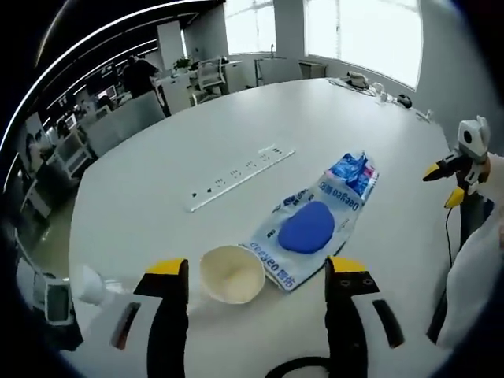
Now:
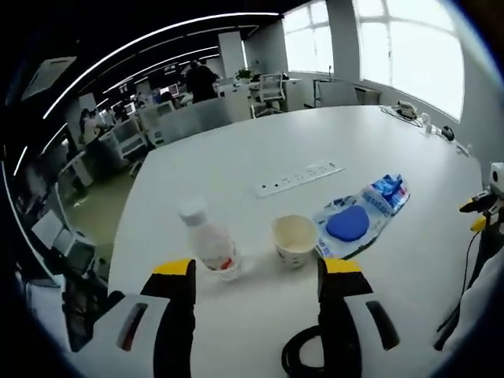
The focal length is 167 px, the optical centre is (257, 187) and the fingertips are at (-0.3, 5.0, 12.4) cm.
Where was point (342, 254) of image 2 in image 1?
[303, 275]
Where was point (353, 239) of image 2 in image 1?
[316, 249]
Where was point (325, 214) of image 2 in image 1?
[275, 221]
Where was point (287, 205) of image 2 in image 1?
[225, 216]
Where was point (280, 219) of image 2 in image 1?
[207, 255]
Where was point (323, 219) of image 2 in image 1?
[272, 229]
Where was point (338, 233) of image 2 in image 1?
[295, 245]
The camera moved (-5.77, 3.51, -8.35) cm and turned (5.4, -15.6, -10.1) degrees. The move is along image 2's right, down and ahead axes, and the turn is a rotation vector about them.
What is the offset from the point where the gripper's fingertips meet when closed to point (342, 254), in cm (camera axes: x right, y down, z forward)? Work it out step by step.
Match in image 1: (303, 275)
Lens distortion: significant, but it mostly cancels in the depth
With the camera's turn undone = (303, 275) rotated by (-5.4, 15.6, 10.1) degrees = (340, 320)
Shift in y = 320 - 254 = 66 px
Pixels from centre = 320 - 187 = 133 px
Depth = (focal length * move down - pixels from centre * move ahead) / shift = (167 * 3.51 - 133 * (-8.35)) / 66 = (586.17 - (-1110.55)) / 66 = 1696.72 / 66 = 25.7 cm
Right of the camera: about 15.4 cm
Down from the camera: about 12.3 cm
From the fingertips = (right, down, depth) - fingertips = (15.4, 12.3, 25.7) - (-0.3, 5.0, 12.4) = (15.7, 7.3, 13.3) cm
Would the fingertips close on that exact spot? no
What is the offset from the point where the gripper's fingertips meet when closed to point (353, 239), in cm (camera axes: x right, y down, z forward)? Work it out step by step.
Match in image 1: (316, 249)
Lens distortion: significant, but it mostly cancels in the depth
With the camera's turn undone = (316, 249) rotated by (-5.4, 15.6, 10.1) degrees = (362, 294)
Shift in y = 294 - 239 = 55 px
Pixels from centre = 294 - 187 = 107 px
Depth = (focal length * move down - pixels from centre * move ahead) / shift = (167 * 3.51 - 107 * (-8.35)) / 55 = (586.17 - (-893.45)) / 55 = 1479.62 / 55 = 26.9 cm
Right of the camera: about 18.3 cm
Down from the camera: about 10.0 cm
From the fingertips = (right, down, depth) - fingertips = (18.3, 10.0, 26.9) - (-0.3, 5.0, 12.4) = (18.6, 5.0, 14.5) cm
Would the fingertips close on that exact spot? no
